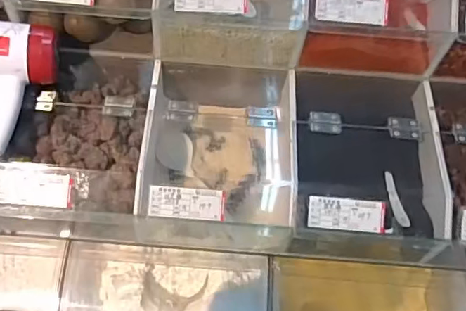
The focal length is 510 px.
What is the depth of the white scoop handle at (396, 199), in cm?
70.6
